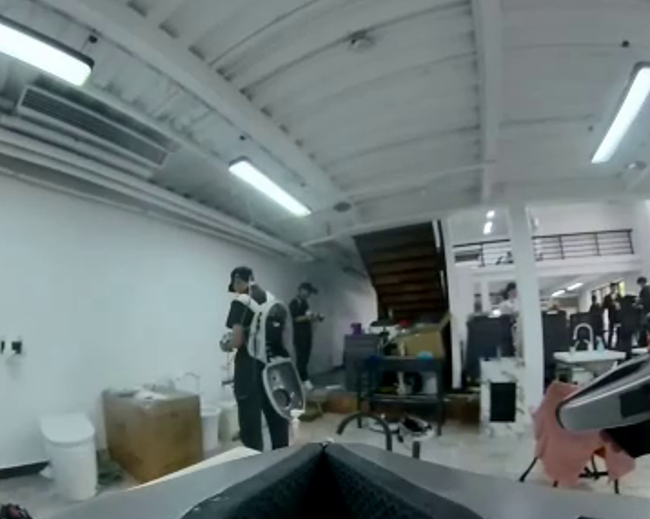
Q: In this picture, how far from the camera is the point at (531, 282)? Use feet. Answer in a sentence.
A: The z-distance from the camera to the point at (531, 282) is 9.1 feet.
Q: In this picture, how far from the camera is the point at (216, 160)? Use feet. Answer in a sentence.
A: The z-distance from the camera to the point at (216, 160) is 7.9 feet.
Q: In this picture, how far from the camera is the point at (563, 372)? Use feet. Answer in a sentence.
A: The z-distance from the camera to the point at (563, 372) is 8.0 feet.
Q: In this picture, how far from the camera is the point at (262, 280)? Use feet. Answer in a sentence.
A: The z-distance from the camera to the point at (262, 280) is 14.1 feet.
